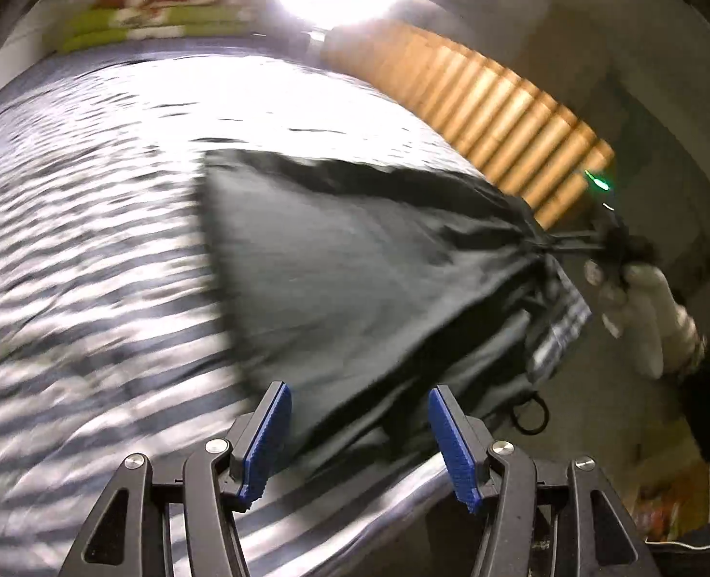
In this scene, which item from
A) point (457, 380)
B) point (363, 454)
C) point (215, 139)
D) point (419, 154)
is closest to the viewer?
point (363, 454)

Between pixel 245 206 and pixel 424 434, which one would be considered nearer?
pixel 424 434

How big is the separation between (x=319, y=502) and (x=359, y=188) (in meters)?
0.289

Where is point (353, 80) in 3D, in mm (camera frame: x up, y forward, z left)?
(665, 776, 7)

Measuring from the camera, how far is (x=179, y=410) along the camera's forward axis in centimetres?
12.6

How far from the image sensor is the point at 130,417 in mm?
110

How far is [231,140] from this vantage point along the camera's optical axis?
0.291 meters

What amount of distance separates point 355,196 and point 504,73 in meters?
0.644

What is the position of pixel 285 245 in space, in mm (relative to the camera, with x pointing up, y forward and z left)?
(34, 225, 54)

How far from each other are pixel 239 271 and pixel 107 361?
10.8 centimetres

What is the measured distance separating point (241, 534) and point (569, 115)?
855 mm

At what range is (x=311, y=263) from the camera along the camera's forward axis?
22.5cm

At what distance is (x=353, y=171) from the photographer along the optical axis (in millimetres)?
310

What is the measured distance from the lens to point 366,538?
4.70 inches

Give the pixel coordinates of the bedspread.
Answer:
[93,221]

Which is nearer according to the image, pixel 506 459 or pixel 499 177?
pixel 506 459

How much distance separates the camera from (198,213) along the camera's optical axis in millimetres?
209

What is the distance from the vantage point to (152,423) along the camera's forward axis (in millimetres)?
114
